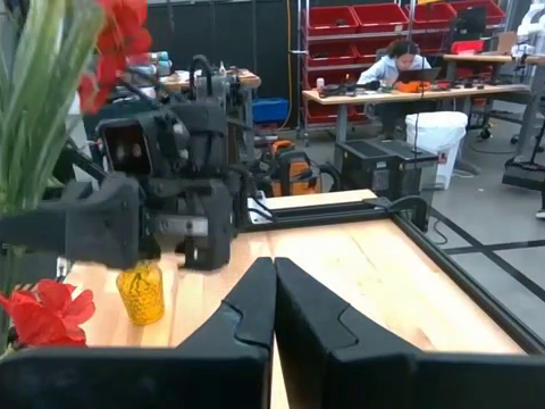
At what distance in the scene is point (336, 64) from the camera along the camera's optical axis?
13.929 feet

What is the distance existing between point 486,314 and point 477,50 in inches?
166.67

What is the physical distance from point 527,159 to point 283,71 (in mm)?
2667

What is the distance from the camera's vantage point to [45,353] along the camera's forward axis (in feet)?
0.106

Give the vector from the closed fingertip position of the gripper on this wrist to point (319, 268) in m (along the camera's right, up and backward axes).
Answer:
(0.088, -0.104, -0.605)

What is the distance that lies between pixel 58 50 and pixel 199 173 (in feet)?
0.455

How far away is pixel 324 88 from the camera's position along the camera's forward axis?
3406 millimetres

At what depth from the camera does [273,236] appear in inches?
32.70

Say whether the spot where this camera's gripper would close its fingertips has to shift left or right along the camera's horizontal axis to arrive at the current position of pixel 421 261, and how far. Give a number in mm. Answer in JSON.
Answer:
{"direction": "right", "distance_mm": 284}

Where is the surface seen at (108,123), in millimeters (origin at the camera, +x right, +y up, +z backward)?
(-119, 59, -254)

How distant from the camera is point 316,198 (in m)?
1.011

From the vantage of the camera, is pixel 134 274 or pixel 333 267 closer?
pixel 134 274

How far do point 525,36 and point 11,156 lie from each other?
3929 mm

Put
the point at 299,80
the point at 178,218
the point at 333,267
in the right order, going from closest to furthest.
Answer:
the point at 178,218 < the point at 333,267 < the point at 299,80

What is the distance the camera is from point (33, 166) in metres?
0.194

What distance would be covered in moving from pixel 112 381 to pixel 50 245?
203 mm

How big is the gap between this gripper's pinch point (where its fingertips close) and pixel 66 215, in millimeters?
158

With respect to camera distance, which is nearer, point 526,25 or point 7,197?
point 7,197

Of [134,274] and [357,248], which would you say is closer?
[134,274]

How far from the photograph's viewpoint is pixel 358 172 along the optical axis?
247.9 centimetres

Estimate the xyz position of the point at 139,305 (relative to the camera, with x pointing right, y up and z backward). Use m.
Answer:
(-0.212, -0.159, -0.563)

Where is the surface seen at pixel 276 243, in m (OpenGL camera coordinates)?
(0.006, -0.085, -0.804)

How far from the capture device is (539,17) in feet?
10.045

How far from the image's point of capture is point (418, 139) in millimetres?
2837

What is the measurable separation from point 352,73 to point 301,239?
3.889 m

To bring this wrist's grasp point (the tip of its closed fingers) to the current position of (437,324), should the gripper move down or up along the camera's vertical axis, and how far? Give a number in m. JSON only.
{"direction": "down", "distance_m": 0.162}

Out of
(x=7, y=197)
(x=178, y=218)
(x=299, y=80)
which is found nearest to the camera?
(x=7, y=197)
